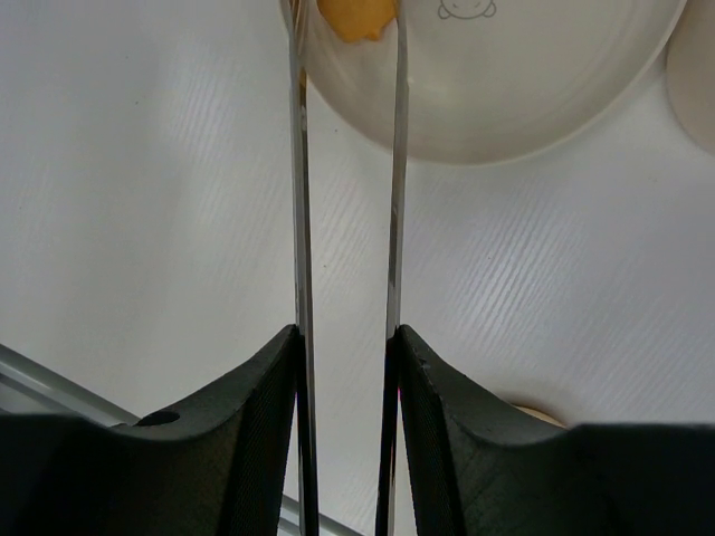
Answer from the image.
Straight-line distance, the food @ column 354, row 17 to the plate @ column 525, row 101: 101 mm.
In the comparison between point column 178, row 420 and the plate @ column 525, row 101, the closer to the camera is point column 178, row 420.
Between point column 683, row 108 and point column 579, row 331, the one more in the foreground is point column 683, row 108.
